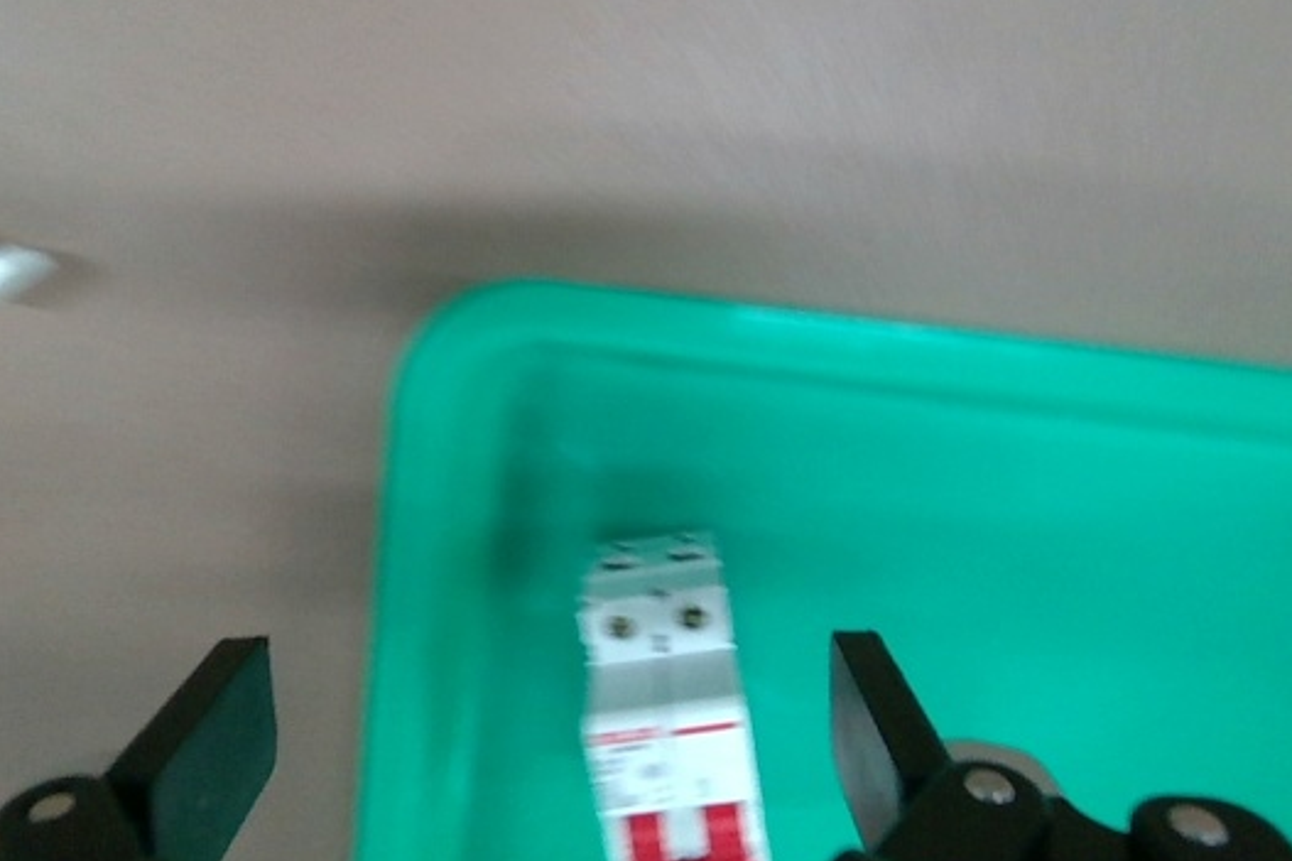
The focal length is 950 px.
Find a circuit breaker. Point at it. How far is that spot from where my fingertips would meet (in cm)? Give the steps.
Where the fingertips would meet: at (551, 651), depth: about 16.4 cm
Circuit breaker: at (670, 729), depth: about 21.0 cm
Forward = object depth - fingertip depth = 21.0 - 16.4 = 4.6 cm
Right of the fingertips: about 2.3 cm
Down from the fingertips: about 3.5 cm
Distance = sqrt(forward^2 + right^2 + down^2) = sqrt(4.6^2 + 2.3^2 + 3.5^2) = 6.2 cm
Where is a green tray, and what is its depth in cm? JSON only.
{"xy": [1048, 526], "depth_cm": 26.0}
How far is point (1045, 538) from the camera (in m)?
0.26
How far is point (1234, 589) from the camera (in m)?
0.26
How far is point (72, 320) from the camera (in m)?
0.27
